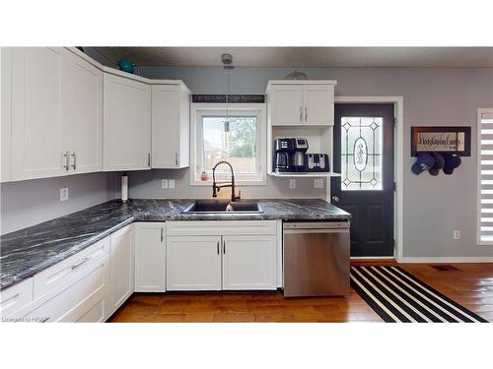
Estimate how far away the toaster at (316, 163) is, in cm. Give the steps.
Endpoints: (306, 162), (329, 162)
Real size ≈ 26.9 cm
Size in pixels = 329 − 306 = 23 px
Focal length ≈ 270 px
Distance from the camera = focal length × real size ÷ size in pixels = 270 × 26.9 ÷ 23 = 315.8 cm
